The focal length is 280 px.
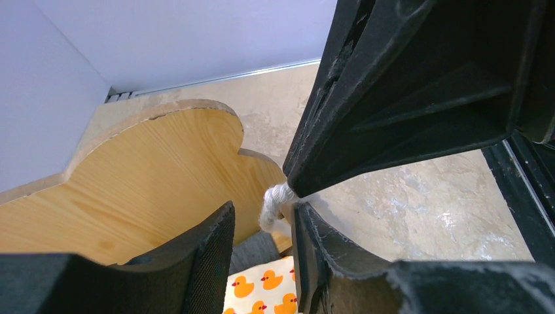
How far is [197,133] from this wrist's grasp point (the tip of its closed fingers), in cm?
6.3

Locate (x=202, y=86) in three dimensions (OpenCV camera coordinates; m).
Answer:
(-0.164, -0.151, 0.580)

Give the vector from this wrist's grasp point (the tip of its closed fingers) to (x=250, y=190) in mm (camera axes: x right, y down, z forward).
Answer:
(-18, 2, 92)

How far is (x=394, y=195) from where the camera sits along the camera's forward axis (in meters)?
0.364

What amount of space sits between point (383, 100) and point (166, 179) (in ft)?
0.483

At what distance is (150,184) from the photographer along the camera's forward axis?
18.1cm

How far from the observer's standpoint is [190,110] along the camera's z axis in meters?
0.157

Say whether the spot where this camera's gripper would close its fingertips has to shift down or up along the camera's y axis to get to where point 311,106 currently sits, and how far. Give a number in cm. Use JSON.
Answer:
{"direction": "up", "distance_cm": 4.4}

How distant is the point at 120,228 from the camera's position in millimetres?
197

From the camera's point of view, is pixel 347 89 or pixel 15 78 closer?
pixel 347 89

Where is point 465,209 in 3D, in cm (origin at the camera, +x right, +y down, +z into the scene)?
(22.0, 6.0, 33.5)

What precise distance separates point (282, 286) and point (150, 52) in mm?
585

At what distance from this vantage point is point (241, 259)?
277 mm

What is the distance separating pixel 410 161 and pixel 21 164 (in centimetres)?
60.8

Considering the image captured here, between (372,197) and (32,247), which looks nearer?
(32,247)

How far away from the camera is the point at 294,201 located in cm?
12.7

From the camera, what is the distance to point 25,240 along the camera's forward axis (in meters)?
0.165

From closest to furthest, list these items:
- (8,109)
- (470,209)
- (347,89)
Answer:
1. (347,89)
2. (470,209)
3. (8,109)

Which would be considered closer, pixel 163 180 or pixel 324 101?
pixel 324 101

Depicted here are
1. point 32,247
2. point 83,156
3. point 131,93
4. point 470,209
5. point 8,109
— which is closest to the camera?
point 83,156

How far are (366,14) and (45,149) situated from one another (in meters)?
0.629

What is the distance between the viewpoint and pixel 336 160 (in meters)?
0.107

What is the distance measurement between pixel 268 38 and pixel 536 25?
1.798ft

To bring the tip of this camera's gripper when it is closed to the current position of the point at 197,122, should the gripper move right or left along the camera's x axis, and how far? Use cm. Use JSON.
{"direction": "left", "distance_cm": 4.2}

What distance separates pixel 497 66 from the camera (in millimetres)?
82

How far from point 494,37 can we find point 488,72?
0.48 inches

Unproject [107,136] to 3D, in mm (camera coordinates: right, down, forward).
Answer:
(-91, -12, 146)
